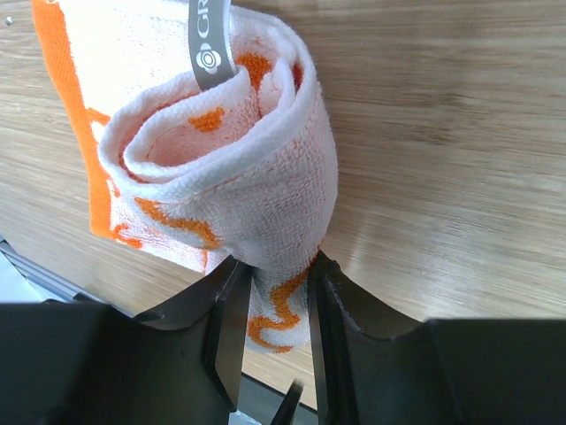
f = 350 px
distance camera to the orange-patterned towel near [265, 204] - 10 cm.
pixel [275, 366] range from camera - 28 cm.
pixel [451, 127] → the orange-patterned towel near [265, 204] length - 6 cm.
